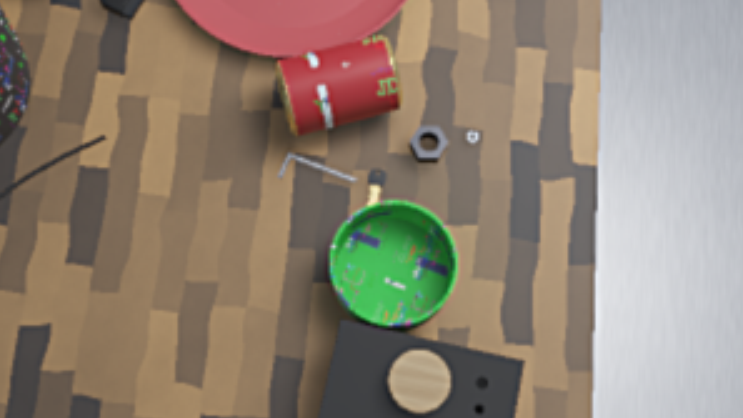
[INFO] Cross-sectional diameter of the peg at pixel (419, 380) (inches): 2in
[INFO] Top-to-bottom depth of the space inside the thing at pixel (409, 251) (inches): 2in
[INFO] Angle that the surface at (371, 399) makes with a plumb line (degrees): 90 deg
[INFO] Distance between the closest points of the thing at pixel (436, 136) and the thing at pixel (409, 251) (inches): 2in
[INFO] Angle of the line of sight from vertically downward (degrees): 16 deg
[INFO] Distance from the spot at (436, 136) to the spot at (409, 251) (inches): 5in
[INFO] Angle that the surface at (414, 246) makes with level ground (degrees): 0 deg
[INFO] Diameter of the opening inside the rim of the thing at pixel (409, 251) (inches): 4in
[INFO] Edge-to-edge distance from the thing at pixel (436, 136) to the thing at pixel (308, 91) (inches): 1in
